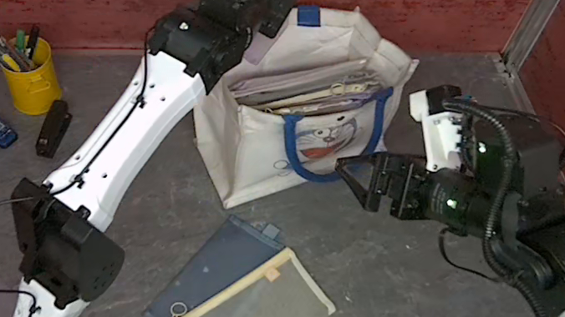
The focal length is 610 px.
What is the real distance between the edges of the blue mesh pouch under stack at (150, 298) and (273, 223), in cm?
22.7
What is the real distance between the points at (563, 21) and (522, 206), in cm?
74.9
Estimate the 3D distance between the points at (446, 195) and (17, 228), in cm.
42.9
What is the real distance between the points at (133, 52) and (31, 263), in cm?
71.1
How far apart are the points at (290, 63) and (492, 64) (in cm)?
45.8
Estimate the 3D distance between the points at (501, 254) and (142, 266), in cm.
55.5
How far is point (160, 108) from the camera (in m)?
0.586
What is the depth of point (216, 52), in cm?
61.0
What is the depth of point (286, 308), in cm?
90.4
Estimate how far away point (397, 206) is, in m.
0.627
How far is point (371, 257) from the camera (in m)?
0.956
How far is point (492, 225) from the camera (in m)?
0.545
